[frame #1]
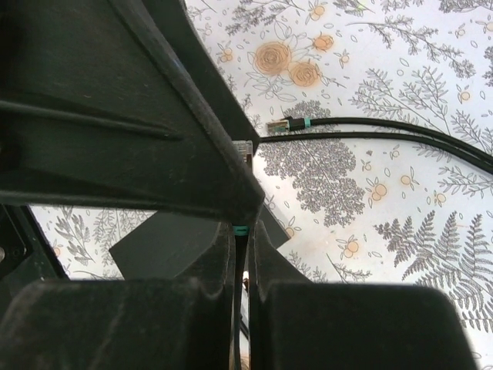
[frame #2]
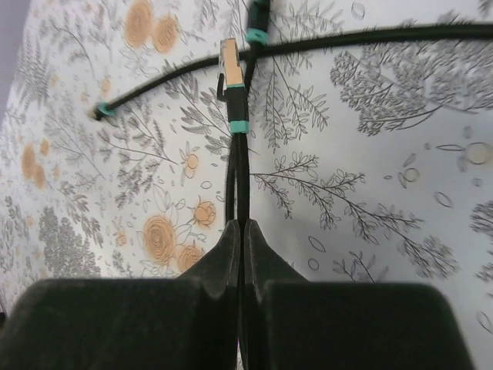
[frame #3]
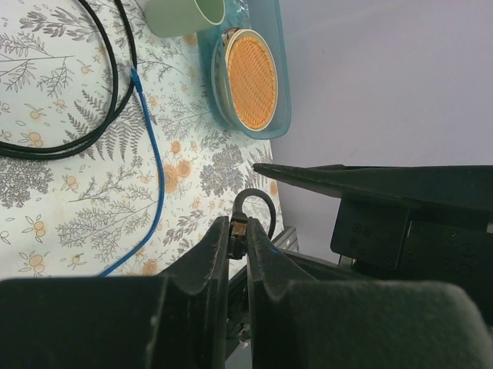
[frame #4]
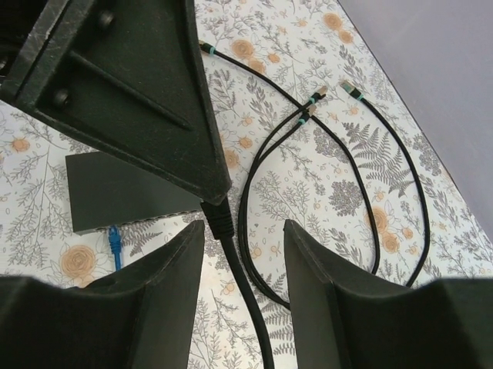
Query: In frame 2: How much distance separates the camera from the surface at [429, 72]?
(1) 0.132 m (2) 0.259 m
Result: 1
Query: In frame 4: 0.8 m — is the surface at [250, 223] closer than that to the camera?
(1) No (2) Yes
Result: 2
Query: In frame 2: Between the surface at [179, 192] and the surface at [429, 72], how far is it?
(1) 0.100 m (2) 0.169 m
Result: 2
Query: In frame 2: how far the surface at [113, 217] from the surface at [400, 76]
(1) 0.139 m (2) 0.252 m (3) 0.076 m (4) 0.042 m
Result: 2
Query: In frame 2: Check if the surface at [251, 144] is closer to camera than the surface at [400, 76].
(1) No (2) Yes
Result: 1
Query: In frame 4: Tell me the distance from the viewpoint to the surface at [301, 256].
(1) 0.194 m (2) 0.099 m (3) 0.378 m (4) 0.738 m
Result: 2
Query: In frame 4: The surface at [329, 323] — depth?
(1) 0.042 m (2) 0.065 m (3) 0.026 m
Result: 2
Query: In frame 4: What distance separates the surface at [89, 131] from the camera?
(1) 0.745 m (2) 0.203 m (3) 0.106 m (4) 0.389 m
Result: 3
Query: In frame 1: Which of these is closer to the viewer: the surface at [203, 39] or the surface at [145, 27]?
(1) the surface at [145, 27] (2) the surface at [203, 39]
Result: 1
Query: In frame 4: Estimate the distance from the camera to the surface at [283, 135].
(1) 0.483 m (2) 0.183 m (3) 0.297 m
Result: 1
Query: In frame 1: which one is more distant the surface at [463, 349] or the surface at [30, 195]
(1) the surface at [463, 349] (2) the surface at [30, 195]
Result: 2
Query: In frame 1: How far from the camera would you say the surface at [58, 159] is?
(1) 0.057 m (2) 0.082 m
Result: 2
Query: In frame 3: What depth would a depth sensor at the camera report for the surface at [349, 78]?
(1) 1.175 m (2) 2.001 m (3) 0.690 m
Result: 3
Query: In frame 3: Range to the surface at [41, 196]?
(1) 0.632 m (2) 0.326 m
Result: 2
